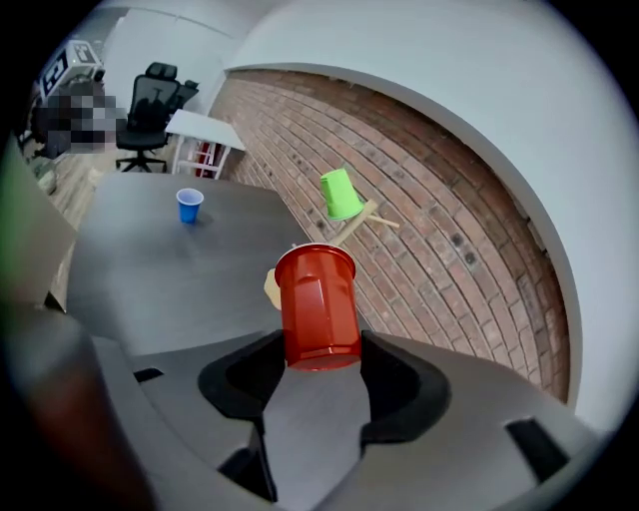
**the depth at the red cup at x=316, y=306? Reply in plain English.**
The estimated depth of the red cup at x=316, y=306 from the camera is 8.5 centimetres.

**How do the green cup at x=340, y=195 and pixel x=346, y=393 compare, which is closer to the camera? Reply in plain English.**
Between the green cup at x=340, y=195 and pixel x=346, y=393, the one more in the foreground is the green cup at x=340, y=195.

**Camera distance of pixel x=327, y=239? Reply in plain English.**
Along the camera's viewing axis, pixel x=327, y=239 is 66.1 centimetres out.

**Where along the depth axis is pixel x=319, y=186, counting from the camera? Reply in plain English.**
Along the camera's viewing axis, pixel x=319, y=186 is 65.1 centimetres out.

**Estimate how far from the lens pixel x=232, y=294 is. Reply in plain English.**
Pixel x=232, y=294 sits 33.3 centimetres from the camera.

